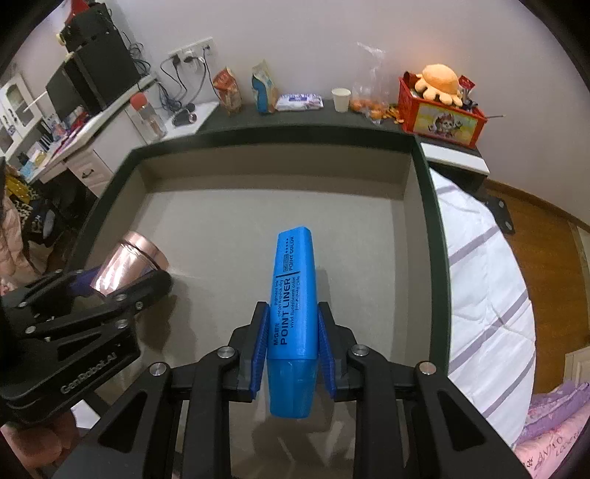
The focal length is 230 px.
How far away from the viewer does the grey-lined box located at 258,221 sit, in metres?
0.183 metres.
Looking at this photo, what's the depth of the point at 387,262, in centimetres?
15.3 centimetres.
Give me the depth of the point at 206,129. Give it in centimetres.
83.8 centimetres.
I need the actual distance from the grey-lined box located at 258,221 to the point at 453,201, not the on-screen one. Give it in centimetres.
17.8 centimetres.
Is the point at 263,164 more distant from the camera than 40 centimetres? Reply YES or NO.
NO.
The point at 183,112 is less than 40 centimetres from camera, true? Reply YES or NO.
NO.
